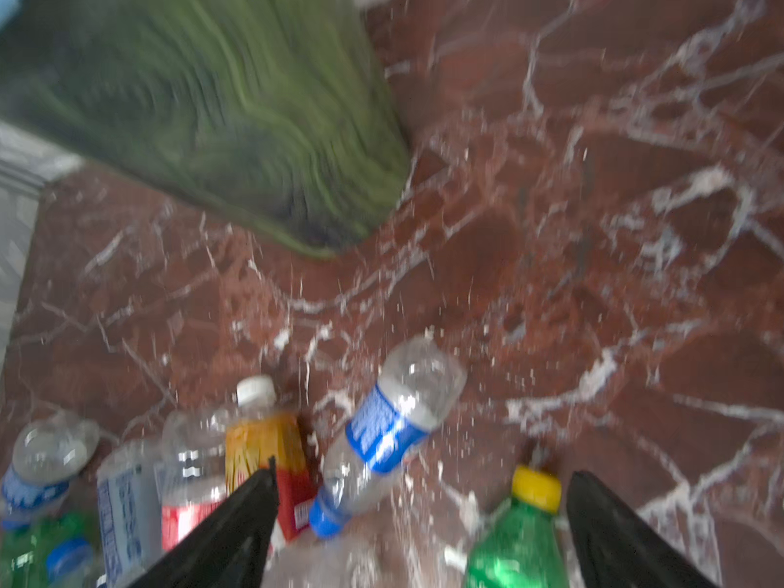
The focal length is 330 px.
Q: If you index the photo as a matrix with rows counted from the top, does the blue-labelled bottle near <405, 407> sit in an earlier row than the red label near <180, 517>?
A: yes
Q: If the yellow cap near <536, 488> were moved to the other side of the red label near <180, 517>, which way would it travel in the picture, right or left?
A: left
Q: Coming at the blue-labelled bottle near <405, 407> from the side opposite the red label near <180, 517>: is that the left or right in the camera image?
A: right
Q: If you number the objects in this photo along a horizontal line so that the blue-labelled bottle near <405, 407> gets a larger number than the yellow cap near <536, 488>, do you start counting from the right or left?
A: right
Q: Suppose the wrist-camera picture is spun 180 degrees. Of the red label near <180, 517> or the blue-labelled bottle near <405, 407>, which ends up closer to the image's bottom?
A: the blue-labelled bottle
